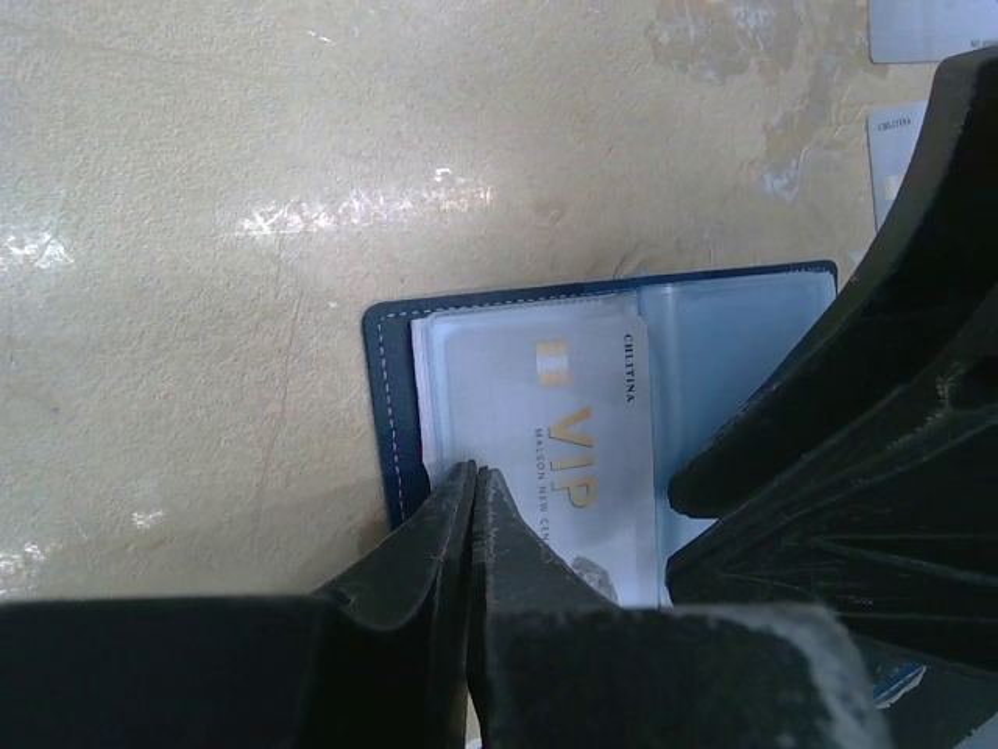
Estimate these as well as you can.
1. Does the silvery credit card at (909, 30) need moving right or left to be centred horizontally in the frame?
left
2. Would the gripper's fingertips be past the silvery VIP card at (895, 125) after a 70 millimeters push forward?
nope
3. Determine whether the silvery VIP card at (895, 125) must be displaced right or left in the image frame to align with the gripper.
left
